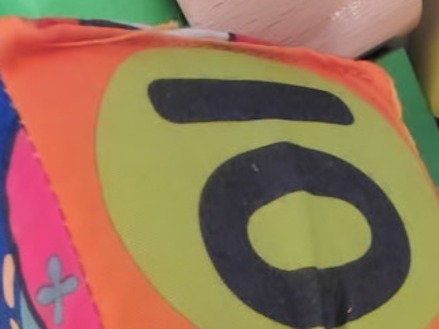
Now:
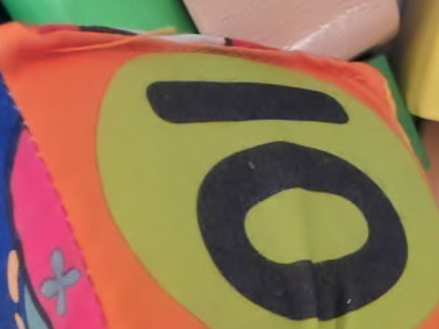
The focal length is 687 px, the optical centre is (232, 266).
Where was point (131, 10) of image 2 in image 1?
out of view
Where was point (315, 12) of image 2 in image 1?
out of view
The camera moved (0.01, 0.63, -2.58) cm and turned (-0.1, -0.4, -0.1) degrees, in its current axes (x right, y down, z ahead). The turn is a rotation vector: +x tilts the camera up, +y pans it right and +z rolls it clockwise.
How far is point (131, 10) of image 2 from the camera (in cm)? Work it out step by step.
In image 1: out of view, so can't triangulate
Estimated depth ≈ 16.8 cm
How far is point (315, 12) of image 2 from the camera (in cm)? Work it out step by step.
In image 1: out of view, so can't triangulate
Estimated depth ≈ 17.1 cm
